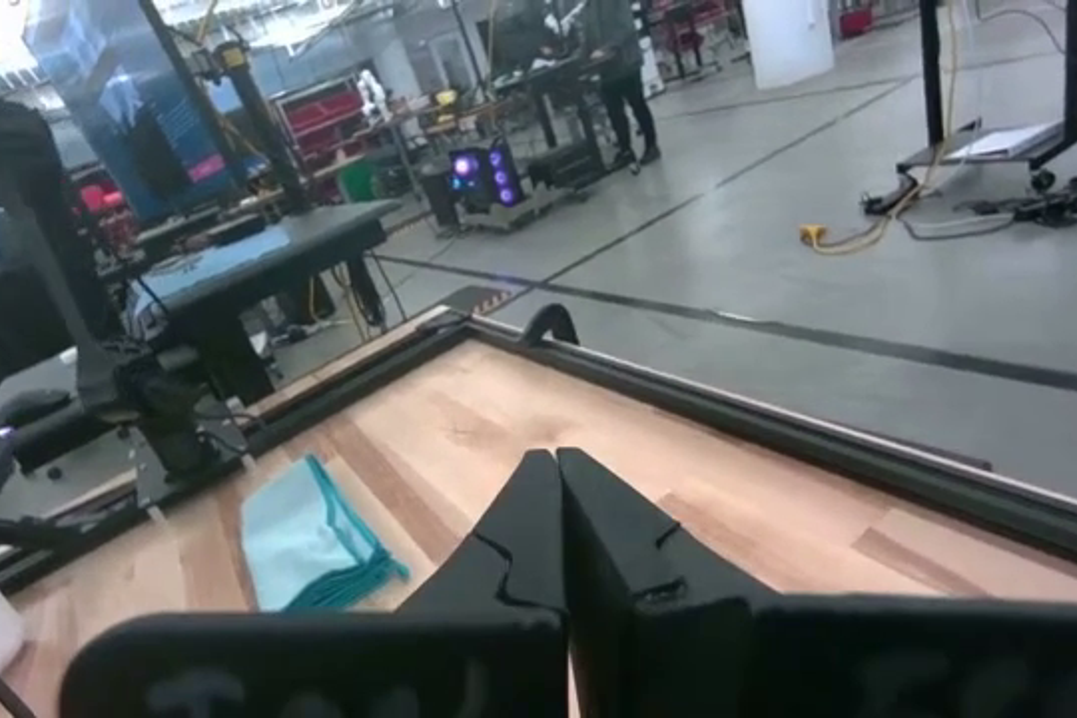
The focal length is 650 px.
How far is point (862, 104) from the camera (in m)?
4.385
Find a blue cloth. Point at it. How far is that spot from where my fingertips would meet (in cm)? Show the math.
Where the fingertips would meet: pixel (545, 472), depth ≈ 10.9 cm
Blue cloth: pixel (318, 559), depth ≈ 49.2 cm
Ahead = object depth - fingertip depth = 49.2 - 10.9 = 38.3 cm
Right of the fingertips ≈ -13.6 cm
Down from the fingertips ≈ 13.2 cm
Distance = √(ahead² + right² + down²) = √(38.3² + (-13.6)² + 13.2²) = 42.7 cm
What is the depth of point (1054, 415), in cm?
154.8
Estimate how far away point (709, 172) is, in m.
4.391
